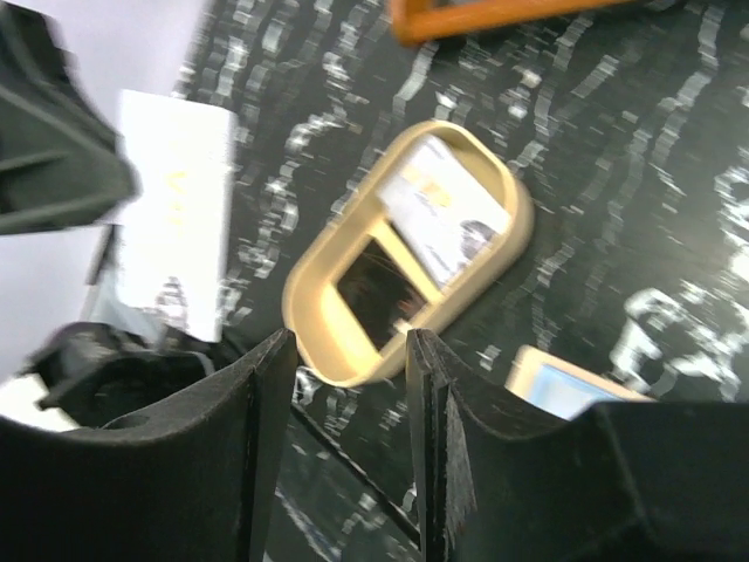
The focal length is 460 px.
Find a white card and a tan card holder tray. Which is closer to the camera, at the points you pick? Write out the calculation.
White card: pixel (178, 141), depth ≈ 15.9 cm
Tan card holder tray: pixel (334, 342), depth ≈ 36.0 cm
Depths: 15.9 < 36.0
Answer: white card
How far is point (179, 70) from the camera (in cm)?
57.4
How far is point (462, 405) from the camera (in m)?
0.08
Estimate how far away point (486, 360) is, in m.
0.30
